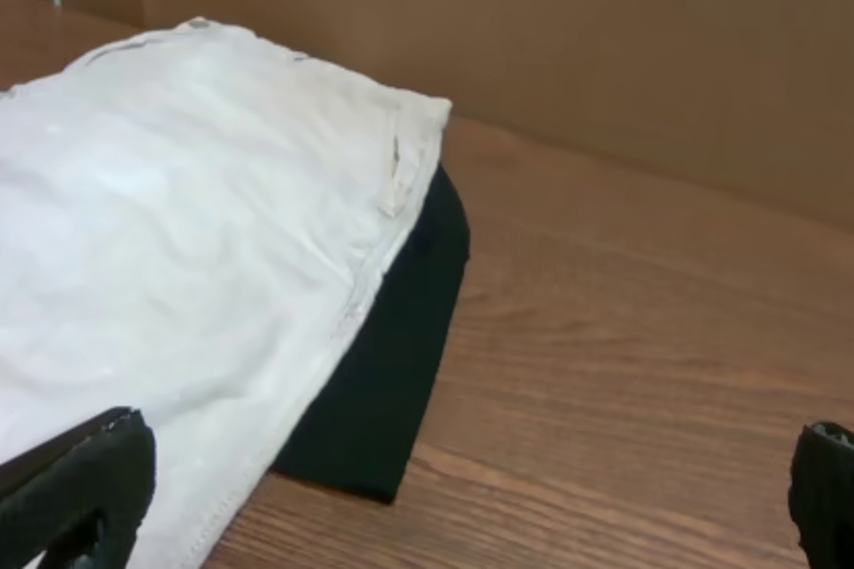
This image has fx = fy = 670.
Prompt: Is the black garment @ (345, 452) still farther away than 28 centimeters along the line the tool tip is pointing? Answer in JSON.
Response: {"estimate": false}

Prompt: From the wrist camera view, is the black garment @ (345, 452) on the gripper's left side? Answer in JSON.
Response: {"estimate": true}

